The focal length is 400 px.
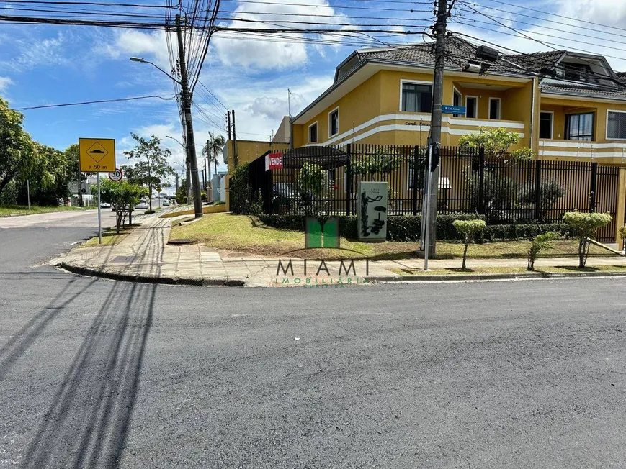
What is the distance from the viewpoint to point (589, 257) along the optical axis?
41.3ft

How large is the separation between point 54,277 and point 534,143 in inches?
851

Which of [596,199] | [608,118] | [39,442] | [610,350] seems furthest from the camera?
[608,118]

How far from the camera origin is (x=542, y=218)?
14.9 m

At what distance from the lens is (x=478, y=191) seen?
14.3 metres

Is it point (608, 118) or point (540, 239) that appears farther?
point (608, 118)

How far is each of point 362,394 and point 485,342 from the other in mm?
2099

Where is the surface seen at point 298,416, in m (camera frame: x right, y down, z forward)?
(-0.11, 1.39, 3.09)

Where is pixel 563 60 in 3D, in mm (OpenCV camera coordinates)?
(15143, -10552, 24468)

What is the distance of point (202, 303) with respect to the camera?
6.53 m

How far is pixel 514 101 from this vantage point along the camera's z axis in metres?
21.8

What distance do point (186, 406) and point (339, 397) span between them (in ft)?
4.07

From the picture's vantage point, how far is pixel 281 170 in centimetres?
1477

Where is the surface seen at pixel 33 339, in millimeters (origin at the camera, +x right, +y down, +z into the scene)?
(-3181, 1193, 4602)

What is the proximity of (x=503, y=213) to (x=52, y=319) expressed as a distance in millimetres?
13891

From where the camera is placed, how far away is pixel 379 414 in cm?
314

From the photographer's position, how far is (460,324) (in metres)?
5.47

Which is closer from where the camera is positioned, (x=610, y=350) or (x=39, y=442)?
(x=39, y=442)

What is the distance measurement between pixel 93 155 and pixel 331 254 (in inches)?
323

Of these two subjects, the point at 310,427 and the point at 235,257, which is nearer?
the point at 310,427

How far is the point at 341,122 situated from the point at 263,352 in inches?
813

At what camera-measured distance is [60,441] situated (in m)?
2.70

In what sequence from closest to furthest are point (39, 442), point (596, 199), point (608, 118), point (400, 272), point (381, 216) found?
point (39, 442), point (400, 272), point (381, 216), point (596, 199), point (608, 118)
